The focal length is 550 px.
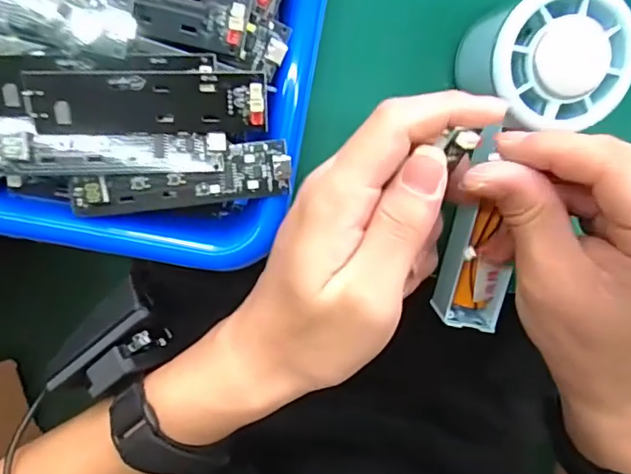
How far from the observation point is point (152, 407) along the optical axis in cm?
24.7

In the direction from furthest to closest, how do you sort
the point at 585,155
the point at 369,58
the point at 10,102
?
1. the point at 369,58
2. the point at 10,102
3. the point at 585,155

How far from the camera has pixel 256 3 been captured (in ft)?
0.711

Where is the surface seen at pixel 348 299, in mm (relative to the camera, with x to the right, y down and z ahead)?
(12, 23, 201)

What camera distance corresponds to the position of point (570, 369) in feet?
0.722

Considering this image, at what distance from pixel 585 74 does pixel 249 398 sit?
0.188 meters

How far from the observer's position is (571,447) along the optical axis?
26.1 centimetres

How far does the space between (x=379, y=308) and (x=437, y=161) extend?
0.058 metres

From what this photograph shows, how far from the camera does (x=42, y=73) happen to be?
0.681 ft

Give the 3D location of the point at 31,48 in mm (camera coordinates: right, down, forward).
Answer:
(-111, -74, 214)

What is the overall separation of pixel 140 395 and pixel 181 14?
16.7cm

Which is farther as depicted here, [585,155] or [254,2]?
[254,2]

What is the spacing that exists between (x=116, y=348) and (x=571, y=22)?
0.780 feet

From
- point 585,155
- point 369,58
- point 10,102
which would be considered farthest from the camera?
point 369,58

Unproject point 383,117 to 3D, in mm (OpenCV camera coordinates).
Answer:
(25, -44, 200)

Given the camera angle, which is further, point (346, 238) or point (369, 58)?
point (369, 58)

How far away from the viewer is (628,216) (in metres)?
0.183

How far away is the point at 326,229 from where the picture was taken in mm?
203

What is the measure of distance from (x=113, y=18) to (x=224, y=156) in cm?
6.6

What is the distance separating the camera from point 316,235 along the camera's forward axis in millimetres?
205

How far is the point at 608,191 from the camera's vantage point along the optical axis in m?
0.186

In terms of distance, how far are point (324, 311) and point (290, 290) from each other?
0.051ft

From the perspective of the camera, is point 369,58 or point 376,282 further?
point 369,58
